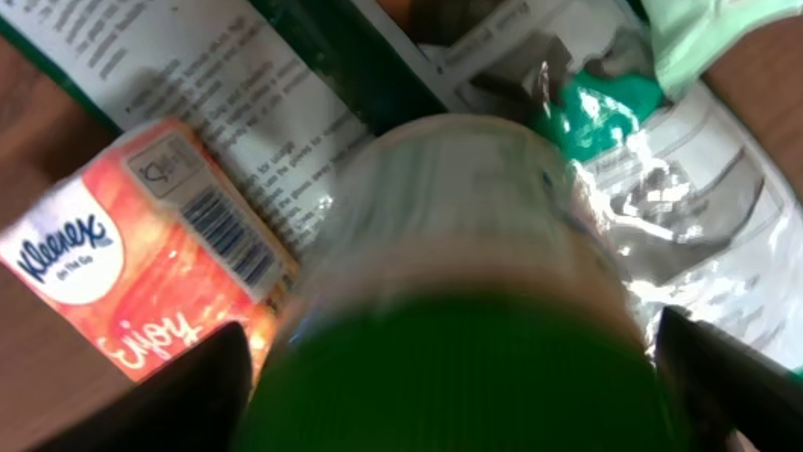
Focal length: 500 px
Someone named the side of the packet located at (143, 248) that the green Knorr lid is on and got it wrong. Which side did they name, right or left?
Answer: left
Shifting the gripper to the camera's right: is that moving closer to the packet located at (143, 248)?
Answer: no
